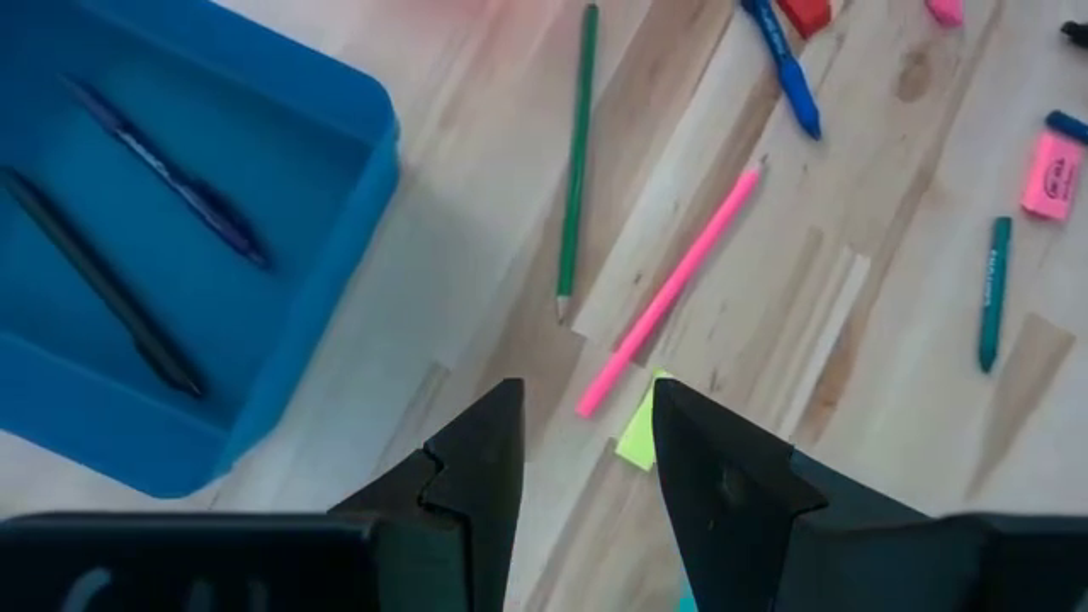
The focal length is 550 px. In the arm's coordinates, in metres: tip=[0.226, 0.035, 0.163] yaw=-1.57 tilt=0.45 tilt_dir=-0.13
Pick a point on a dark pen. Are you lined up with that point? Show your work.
Dark pen: pixel (102, 281)
Spot straight below the gripper: (547, 381)
Gap right in the picture ≈ -0.219 m
Gap up in the picture ≈ 0.049 m
Picture right, in the arm's axes = (cos(yaw), sin(yaw)) = (cos(-1.57), sin(-1.57)) = (0.001, -1.000)
Picture up, in the arm's axes = (-sin(yaw), cos(yaw)) = (1.000, 0.001)
Move = gap right × picture right + gap up × picture up = -0.219 × (0.001, -1.000) + 0.049 × (1.000, 0.001) = (0.049, 0.219) m
Goal = tip + move = (0.226, 0.035) + (0.049, 0.219) = (0.275, 0.254) m
Length of the move = √(0.049² + 0.219²) = 0.224 m
Lined up (within 0.02 m)? 0.224 ≥ 0.02, so no
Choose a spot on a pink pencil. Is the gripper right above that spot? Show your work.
Pink pencil: pixel (672, 289)
Spot straight below the gripper: (547, 381)
Gap right in the picture ≈ 0.066 m
Gap up in the picture ≈ 0.047 m
Picture right, in the arm's axes = (cos(yaw), sin(yaw)) = (cos(-1.57), sin(-1.57)) = (0.001, -1.000)
Picture up, in the arm's axes = (-sin(yaw), cos(yaw)) = (1.000, 0.001)
Move = gap right × picture right + gap up × picture up = 0.066 × (0.001, -1.000) + 0.047 × (1.000, 0.001) = (0.047, -0.066) m
Goal = tip + move = (0.226, 0.035) + (0.047, -0.066) = (0.273, -0.031) m
Length of the move = √(0.047² + (-0.066)²) = 0.081 m
Lined up (within 0.02 m)? 0.081 ≥ 0.02, so no
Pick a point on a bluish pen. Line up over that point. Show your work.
Bluish pen: pixel (167, 170)
Spot straight below the gripper: (547, 381)
Gap right in the picture ≈ -0.191 m
Gap up in the picture ≈ 0.105 m
Picture right, in the arm's axes = (cos(yaw), sin(yaw)) = (cos(-1.57), sin(-1.57)) = (0.001, -1.000)
Picture up, in the arm's axes = (-sin(yaw), cos(yaw)) = (1.000, 0.001)
Move = gap right × picture right + gap up × picture up = -0.191 × (0.001, -1.000) + 0.105 × (1.000, 0.001) = (0.105, 0.191) m
Goal = tip + move = (0.226, 0.035) + (0.105, 0.191) = (0.331, 0.226) m
Length of the move = √(0.105² + 0.191²) = 0.218 m
Lined up before the move (within 0.02 m)? 0.218 ≥ 0.02, so no
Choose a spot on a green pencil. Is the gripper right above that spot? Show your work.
Green pencil: pixel (577, 157)
Spot straight below the gripper: (547, 381)
Gap right in the picture ≈ 0.016 m
Gap up in the picture ≈ 0.119 m
Picture right, in the arm's axes = (cos(yaw), sin(yaw)) = (cos(-1.57), sin(-1.57)) = (0.001, -1.000)
Picture up, in the arm's axes = (-sin(yaw), cos(yaw)) = (1.000, 0.001)
Move = gap right × picture right + gap up × picture up = 0.016 × (0.001, -1.000) + 0.119 × (1.000, 0.001) = (0.119, -0.016) m
Goal = tip + move = (0.226, 0.035) + (0.119, -0.016) = (0.345, 0.019) m
Length of the move = √(0.119² + (-0.016)²) = 0.120 m
Lined up (within 0.02 m)? 0.120 ≥ 0.02, so no
